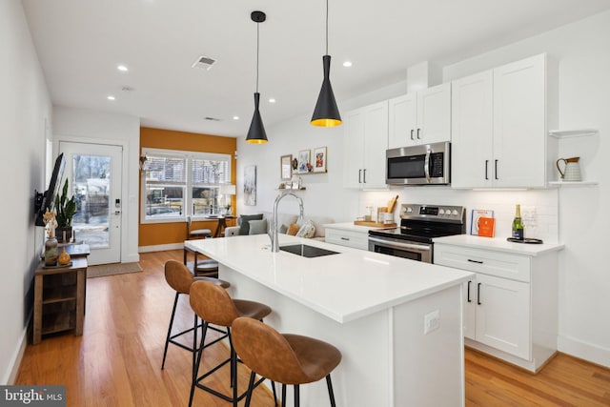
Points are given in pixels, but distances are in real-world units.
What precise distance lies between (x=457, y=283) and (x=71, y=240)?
4952 millimetres

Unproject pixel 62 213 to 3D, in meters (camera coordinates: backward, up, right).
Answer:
(-4.29, -0.13, -3.25)

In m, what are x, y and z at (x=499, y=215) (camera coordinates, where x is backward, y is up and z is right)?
(-3.15, -0.12, 1.92)

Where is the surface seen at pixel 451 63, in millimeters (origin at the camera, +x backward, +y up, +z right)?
(-3570, 1563, 1632)

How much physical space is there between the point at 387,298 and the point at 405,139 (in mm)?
2711

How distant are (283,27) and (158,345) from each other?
3061 mm

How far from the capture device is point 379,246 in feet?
11.7

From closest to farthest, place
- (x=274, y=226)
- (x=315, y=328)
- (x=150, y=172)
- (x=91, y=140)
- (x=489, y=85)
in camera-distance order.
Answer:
(x=315, y=328), (x=274, y=226), (x=489, y=85), (x=91, y=140), (x=150, y=172)

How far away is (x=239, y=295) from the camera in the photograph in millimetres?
2676

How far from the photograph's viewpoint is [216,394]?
1879mm

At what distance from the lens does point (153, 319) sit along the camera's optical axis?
346 cm

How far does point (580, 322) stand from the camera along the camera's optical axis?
271cm

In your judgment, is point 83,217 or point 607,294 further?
point 83,217

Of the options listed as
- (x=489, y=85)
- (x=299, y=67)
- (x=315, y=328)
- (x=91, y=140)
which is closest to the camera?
(x=315, y=328)

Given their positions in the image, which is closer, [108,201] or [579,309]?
[579,309]

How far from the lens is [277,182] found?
6.66m

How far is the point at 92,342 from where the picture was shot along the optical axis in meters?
2.96

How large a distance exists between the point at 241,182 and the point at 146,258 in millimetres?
2808

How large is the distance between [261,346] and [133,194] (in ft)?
19.5

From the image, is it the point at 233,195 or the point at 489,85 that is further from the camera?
the point at 233,195

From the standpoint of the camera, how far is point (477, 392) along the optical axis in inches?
87.7

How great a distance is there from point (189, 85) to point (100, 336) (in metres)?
3.19

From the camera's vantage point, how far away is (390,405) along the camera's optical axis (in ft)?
4.63
